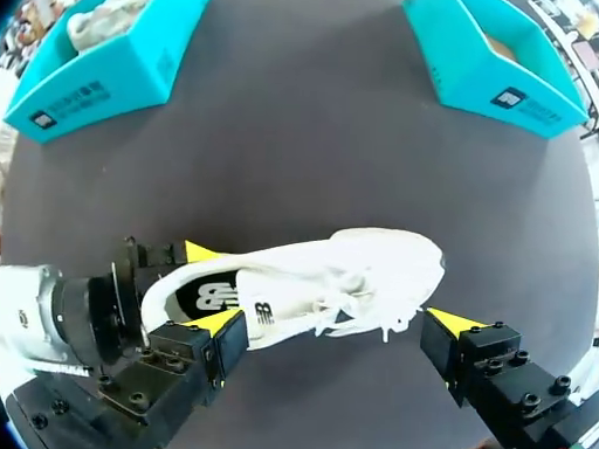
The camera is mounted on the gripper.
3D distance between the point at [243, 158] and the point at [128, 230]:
18.0 centimetres.
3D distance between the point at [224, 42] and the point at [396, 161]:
32.7 centimetres.
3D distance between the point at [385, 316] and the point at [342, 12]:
49.0 centimetres.
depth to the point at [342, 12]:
32.3 centimetres.
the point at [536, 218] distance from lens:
29.6 centimetres.
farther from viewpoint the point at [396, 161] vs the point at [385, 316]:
The point at [396, 161].
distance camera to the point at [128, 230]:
26.4 centimetres.
